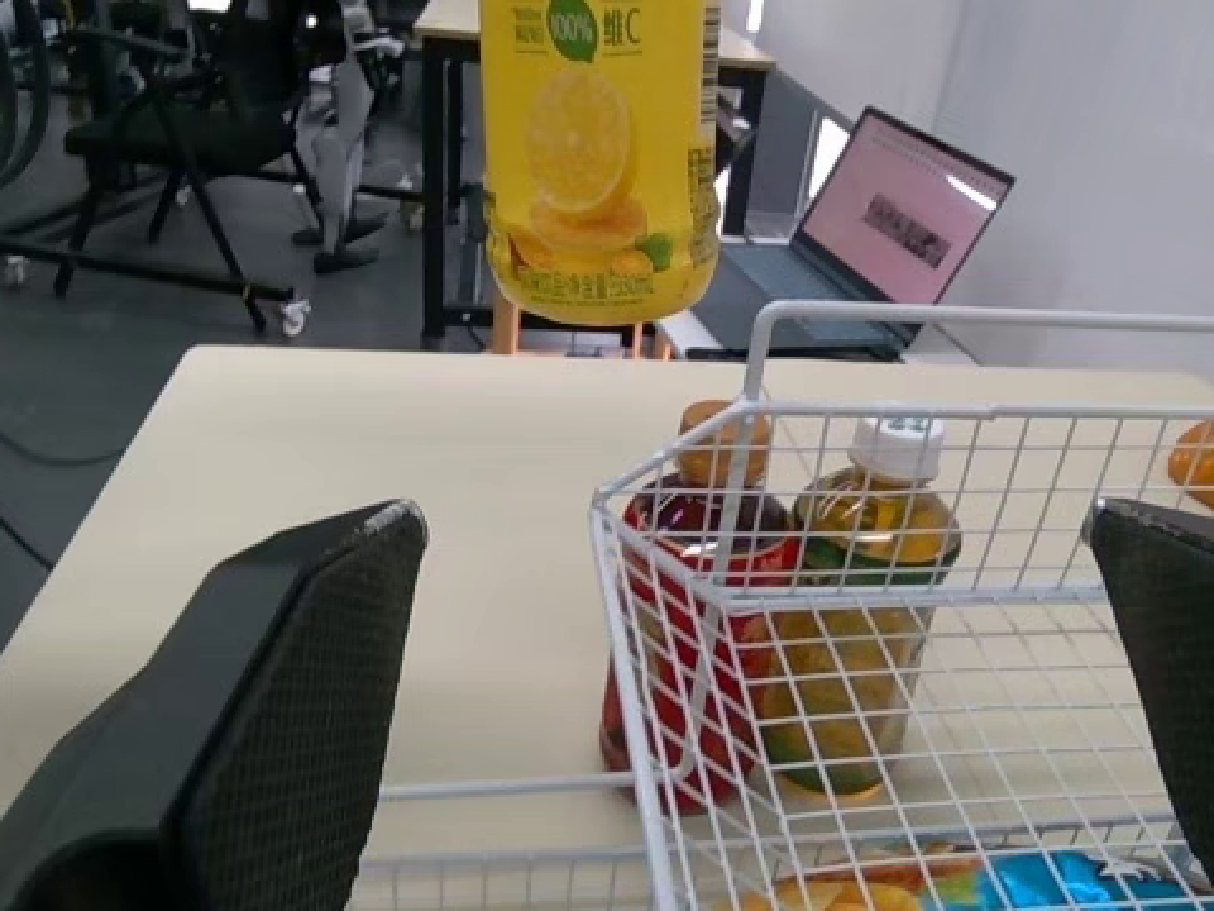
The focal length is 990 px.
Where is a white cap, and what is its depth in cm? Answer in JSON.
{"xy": [899, 449], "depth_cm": 32.7}
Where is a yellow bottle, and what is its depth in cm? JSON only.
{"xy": [876, 530], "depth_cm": 33.7}
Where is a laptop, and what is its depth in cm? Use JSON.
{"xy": [904, 206], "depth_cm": 113.0}
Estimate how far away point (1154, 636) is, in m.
0.092
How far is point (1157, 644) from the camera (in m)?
0.091
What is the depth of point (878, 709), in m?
0.360
